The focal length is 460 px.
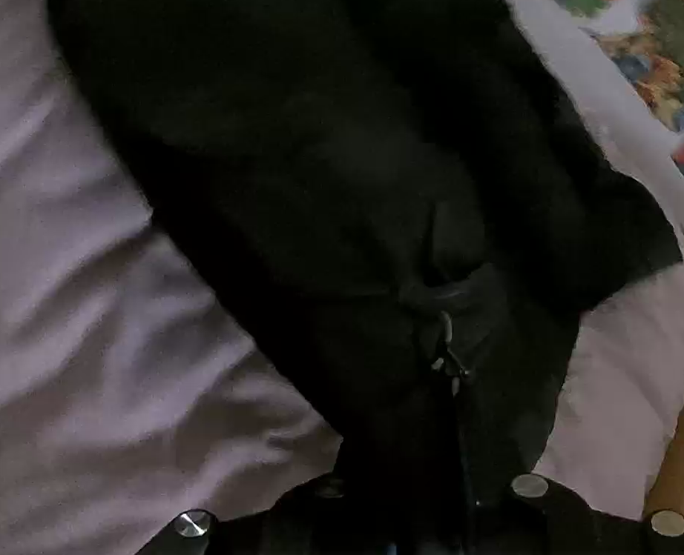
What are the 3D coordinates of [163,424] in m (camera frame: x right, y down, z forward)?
(-0.064, 0.050, 0.144)

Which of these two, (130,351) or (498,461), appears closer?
(498,461)

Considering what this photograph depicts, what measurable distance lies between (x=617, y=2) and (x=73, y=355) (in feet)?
2.808

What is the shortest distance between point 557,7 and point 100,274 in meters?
0.819

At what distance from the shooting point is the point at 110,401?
13.9cm

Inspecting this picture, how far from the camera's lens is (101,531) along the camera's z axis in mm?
119

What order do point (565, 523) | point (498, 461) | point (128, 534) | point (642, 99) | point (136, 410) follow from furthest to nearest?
1. point (642, 99)
2. point (136, 410)
3. point (128, 534)
4. point (498, 461)
5. point (565, 523)

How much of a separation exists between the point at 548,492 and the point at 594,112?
2.485 feet

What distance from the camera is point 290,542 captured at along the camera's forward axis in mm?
66

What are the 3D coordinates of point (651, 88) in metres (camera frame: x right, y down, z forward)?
(0.518, -0.336, 0.601)

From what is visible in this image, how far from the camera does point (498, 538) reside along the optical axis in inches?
2.59

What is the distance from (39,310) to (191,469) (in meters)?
0.078

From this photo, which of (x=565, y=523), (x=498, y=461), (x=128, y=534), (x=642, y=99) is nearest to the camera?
(x=565, y=523)

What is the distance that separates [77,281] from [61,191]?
39mm

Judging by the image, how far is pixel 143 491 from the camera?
130mm

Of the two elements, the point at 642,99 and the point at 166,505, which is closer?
the point at 166,505

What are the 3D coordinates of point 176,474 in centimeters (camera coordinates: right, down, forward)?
(-5.8, 6.5, 13.7)

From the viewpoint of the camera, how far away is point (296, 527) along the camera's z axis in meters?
0.070

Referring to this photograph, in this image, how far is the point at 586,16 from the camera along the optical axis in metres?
0.614

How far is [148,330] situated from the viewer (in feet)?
0.520

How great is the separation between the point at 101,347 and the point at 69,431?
3.2cm

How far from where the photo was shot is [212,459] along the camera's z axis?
0.476 ft

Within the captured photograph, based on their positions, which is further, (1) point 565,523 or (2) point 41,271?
(2) point 41,271
